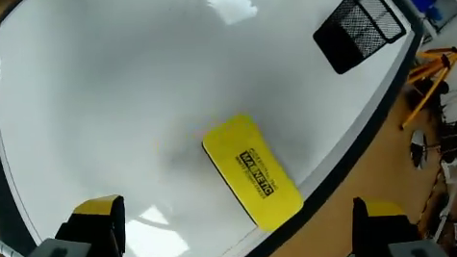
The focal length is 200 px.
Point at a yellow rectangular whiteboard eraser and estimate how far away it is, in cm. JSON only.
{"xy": [237, 148], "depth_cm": 18.1}
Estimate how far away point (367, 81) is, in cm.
26.7
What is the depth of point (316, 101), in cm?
23.6
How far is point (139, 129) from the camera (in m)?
0.188
